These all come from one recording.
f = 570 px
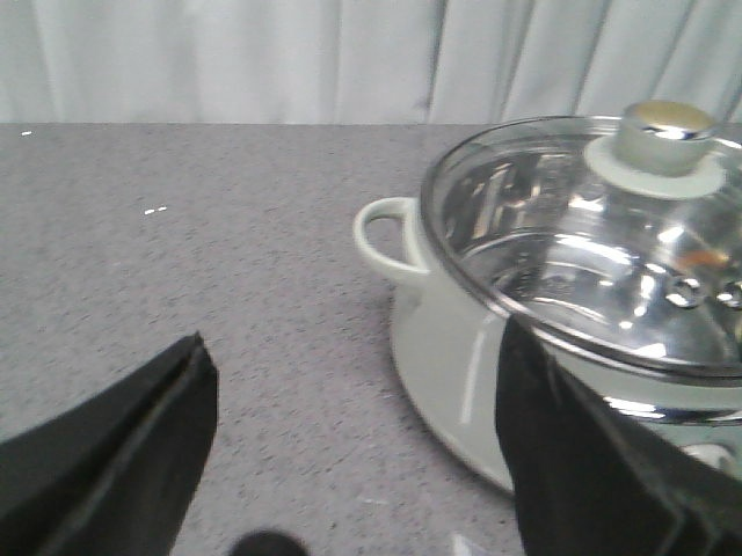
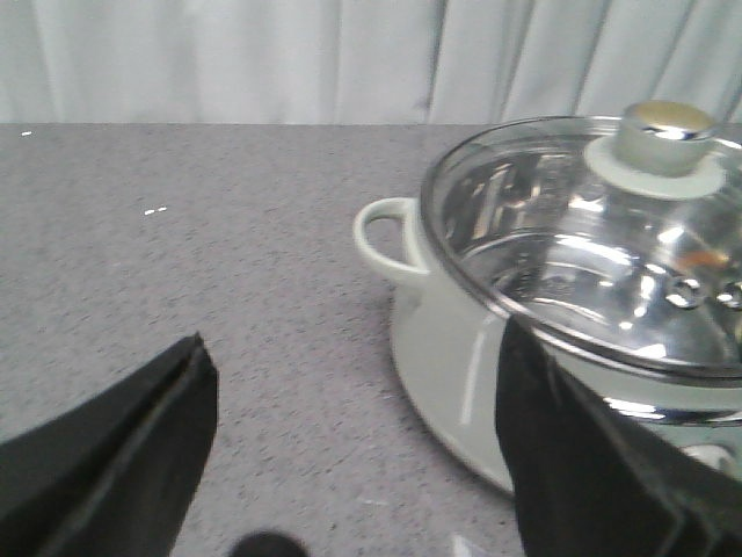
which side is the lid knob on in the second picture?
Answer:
Right.
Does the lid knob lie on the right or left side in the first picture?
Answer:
Right.
